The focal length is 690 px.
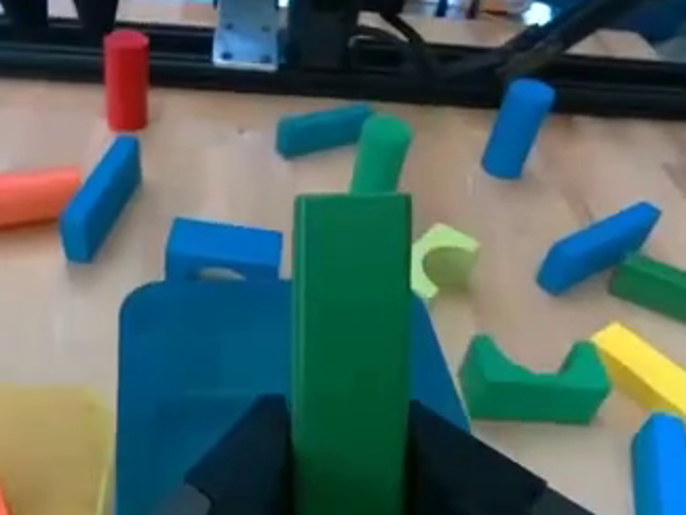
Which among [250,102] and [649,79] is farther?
[649,79]

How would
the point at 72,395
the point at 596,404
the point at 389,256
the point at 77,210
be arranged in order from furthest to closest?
the point at 77,210, the point at 596,404, the point at 72,395, the point at 389,256

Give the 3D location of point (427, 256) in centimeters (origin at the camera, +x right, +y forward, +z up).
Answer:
(4.4, 38.1, 0.0)

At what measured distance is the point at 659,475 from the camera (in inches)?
11.78

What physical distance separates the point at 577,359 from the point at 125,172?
0.272 meters

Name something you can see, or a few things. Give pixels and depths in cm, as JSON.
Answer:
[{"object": "long green wooden bar", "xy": [347, 349], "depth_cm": 8.5}]

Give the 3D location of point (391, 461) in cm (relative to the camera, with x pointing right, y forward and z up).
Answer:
(0.6, 8.6, -2.6)

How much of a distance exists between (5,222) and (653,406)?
35.9cm

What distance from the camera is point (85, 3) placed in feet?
0.816

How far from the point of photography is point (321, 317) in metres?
0.085

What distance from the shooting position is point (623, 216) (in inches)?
17.02

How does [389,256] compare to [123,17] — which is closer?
[389,256]

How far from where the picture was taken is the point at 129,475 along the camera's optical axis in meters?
0.223

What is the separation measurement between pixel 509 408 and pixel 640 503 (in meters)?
0.066

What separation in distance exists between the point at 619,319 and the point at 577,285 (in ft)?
0.102

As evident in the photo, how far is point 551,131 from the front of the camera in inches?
22.31

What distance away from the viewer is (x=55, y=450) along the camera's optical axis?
9.64 inches

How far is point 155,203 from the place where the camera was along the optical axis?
0.421 m
